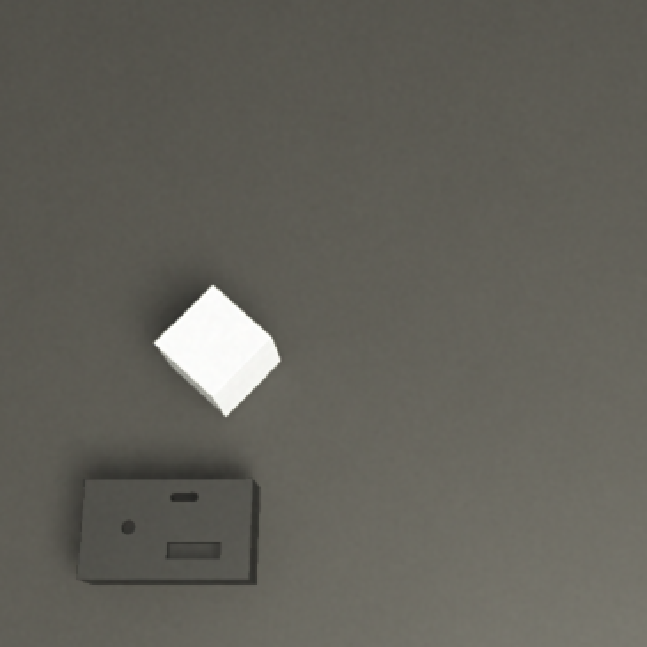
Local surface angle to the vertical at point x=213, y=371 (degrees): 90
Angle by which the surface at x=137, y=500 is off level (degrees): 0
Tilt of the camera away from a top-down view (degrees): 20
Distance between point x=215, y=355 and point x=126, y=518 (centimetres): 8
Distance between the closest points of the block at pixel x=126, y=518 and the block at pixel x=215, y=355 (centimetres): 3
